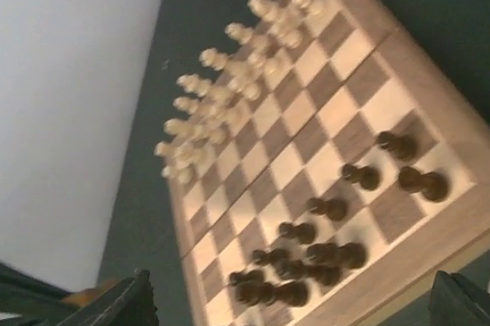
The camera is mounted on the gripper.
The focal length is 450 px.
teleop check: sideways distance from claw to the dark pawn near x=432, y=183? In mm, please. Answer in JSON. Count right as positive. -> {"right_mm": 76}
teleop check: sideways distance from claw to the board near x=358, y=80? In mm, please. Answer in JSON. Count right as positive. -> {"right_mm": 48}
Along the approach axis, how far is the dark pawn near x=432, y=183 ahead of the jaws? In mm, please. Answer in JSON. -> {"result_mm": 133}
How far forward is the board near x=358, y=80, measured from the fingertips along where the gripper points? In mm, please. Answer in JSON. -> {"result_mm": 231}
